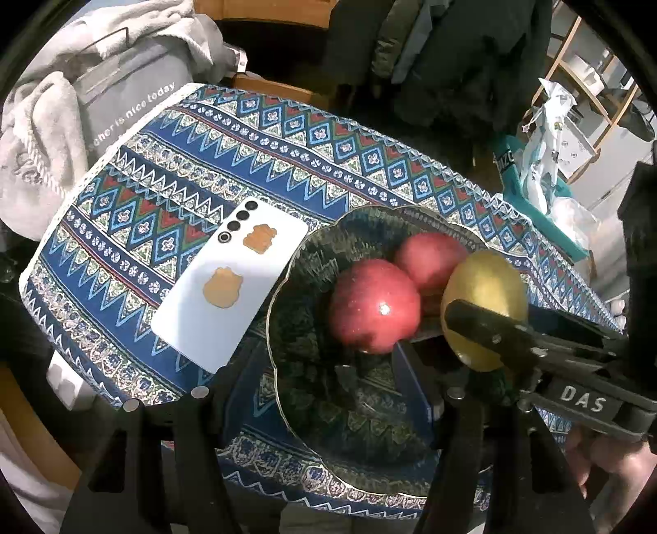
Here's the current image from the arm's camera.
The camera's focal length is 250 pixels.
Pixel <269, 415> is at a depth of 156 mm.
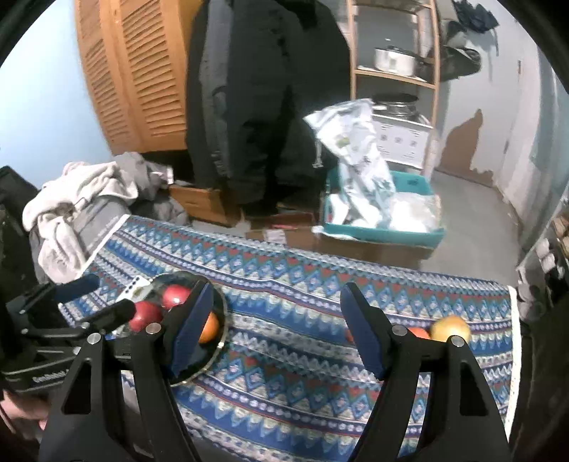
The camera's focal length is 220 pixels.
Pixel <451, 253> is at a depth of 822 mm.
